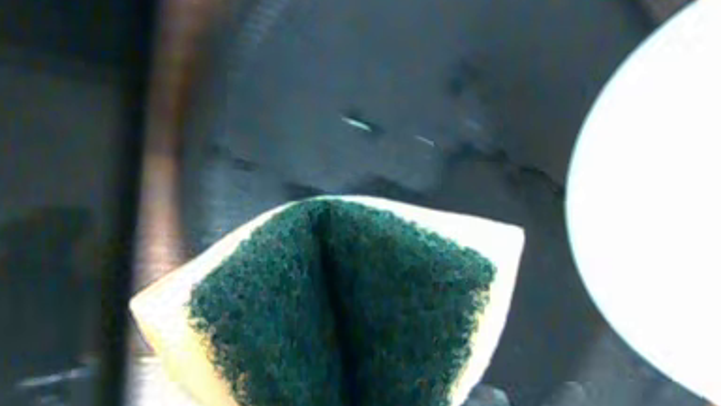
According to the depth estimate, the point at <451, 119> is 315 mm from the camera.
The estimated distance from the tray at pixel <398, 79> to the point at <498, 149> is 69 mm.
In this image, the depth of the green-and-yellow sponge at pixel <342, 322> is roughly 85 mm.
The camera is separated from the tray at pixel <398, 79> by 302 mm.
